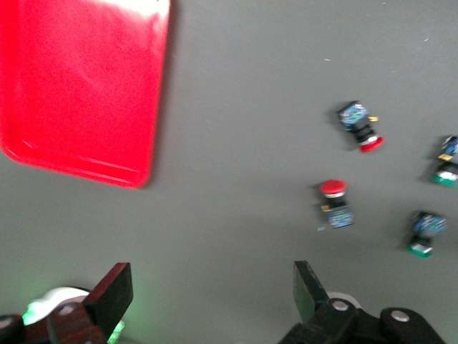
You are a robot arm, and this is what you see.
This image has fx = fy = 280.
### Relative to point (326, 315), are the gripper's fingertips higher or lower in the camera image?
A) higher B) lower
A

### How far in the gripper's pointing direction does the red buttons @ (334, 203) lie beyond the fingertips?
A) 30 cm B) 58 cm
A

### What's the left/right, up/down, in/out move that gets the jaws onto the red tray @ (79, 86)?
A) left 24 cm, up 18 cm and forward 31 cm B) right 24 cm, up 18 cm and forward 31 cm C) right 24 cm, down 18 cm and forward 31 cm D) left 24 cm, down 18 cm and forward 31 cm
A

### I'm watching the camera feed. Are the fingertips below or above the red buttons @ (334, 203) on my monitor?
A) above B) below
B

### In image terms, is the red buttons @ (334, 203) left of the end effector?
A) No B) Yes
A

